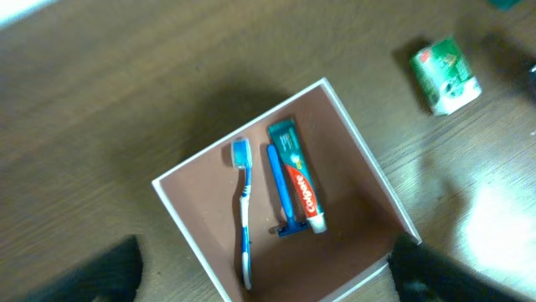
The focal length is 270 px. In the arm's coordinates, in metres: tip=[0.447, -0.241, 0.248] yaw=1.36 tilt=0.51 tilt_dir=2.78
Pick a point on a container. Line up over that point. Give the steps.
Container: at (310, 267)
Spot straight below the gripper: (251, 188)
Offset right in the image ≈ 0.077 m
Offset up in the image ≈ -0.101 m
Image right, in the arm's axes = (cos(yaw), sin(yaw)) = (cos(1.36), sin(1.36)) = (0.209, 0.978)
Image up, in the arm's axes = (-sin(yaw), cos(yaw)) = (-0.978, 0.209)
Move = offset right × image right + offset up × image up = 0.077 × (0.209, 0.978) + (-0.101) × (-0.978, 0.209) = (0.115, 0.054) m
New position = tip + move = (0.447, -0.241) + (0.115, 0.054) = (0.562, -0.187) m
Length of the move = √(0.115² + 0.054²) = 0.127 m
Lined up to begin with (within 0.02 m)? 0.127 ≥ 0.02, so no
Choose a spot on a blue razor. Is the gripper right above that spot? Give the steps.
Blue razor: at (295, 226)
Spot straight below the gripper: (251, 188)
Offset right in the image ≈ 0.056 m
Offset up in the image ≈ -0.048 m
Image right, in the arm's axes = (cos(yaw), sin(yaw)) = (cos(1.36), sin(1.36)) = (0.209, 0.978)
Image up, in the arm's axes = (-sin(yaw), cos(yaw)) = (-0.978, 0.209)
Move = offset right × image right + offset up × image up = 0.056 × (0.209, 0.978) + (-0.048) × (-0.978, 0.209) = (0.059, 0.045) m
New position = tip + move = (0.447, -0.241) + (0.059, 0.045) = (0.506, -0.196) m
Length of the move = √(0.059² + 0.045²) = 0.074 m
Lined up (within 0.02 m)? 0.074 ≥ 0.02, so no
